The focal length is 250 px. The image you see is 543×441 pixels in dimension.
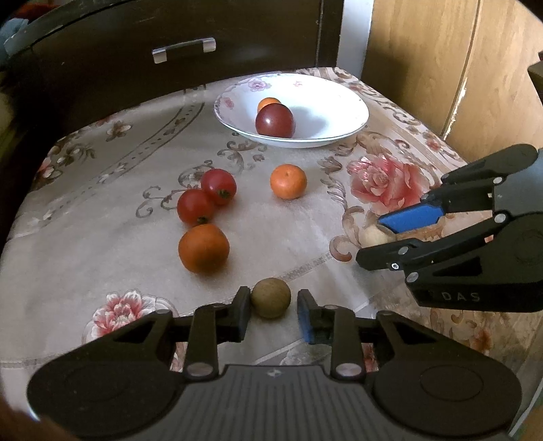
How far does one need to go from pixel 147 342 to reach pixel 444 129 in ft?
2.67

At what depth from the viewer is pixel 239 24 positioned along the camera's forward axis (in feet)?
0.90

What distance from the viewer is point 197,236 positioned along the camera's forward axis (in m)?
0.15

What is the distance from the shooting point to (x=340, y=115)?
278mm

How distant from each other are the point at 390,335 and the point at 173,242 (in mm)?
159

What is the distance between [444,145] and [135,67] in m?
0.43

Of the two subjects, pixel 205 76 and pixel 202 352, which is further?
pixel 205 76

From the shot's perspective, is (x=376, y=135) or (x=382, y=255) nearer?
(x=382, y=255)

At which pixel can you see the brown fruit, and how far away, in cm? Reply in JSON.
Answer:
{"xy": [270, 298], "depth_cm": 13.5}

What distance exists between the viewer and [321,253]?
0.581 ft

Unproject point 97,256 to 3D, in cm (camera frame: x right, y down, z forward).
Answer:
(-14.0, 2.7, 16.6)

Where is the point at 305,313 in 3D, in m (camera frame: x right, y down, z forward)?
(0.016, 0.044, 0.112)

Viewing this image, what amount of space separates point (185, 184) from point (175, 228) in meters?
0.05

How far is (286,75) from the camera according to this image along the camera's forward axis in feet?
1.01

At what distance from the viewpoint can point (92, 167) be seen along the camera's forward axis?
23.6 centimetres

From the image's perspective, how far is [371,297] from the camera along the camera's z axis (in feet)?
0.51

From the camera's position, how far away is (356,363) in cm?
6.0

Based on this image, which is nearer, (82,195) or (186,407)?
(186,407)
